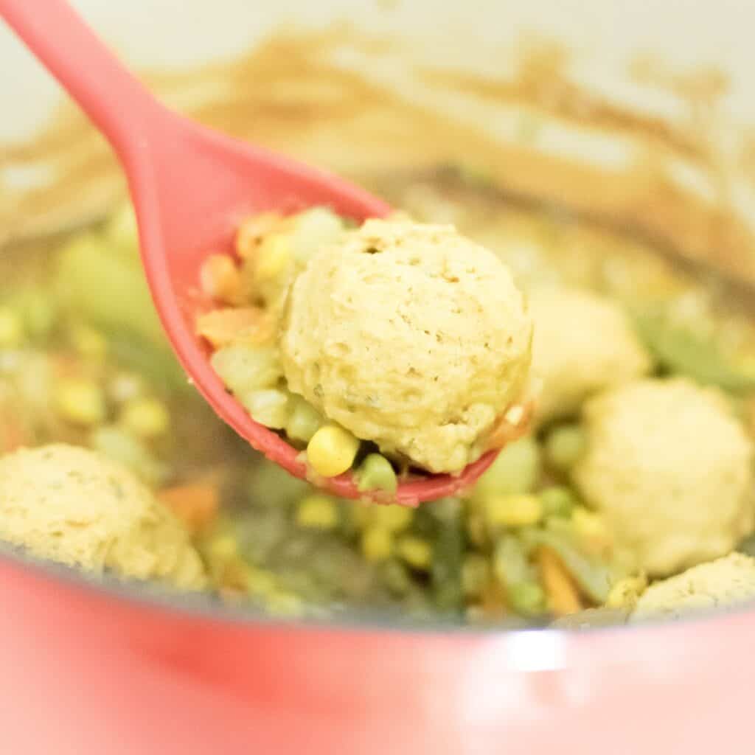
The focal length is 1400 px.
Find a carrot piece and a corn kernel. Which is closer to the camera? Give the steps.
Carrot piece: at (234, 326), depth ≈ 23.9 cm
Corn kernel: at (512, 510), depth ≈ 26.5 cm
Comparison: 23.9 < 26.5
Closer to the camera: carrot piece
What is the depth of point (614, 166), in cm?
31.4
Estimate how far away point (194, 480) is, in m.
0.28
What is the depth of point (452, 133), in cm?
32.2
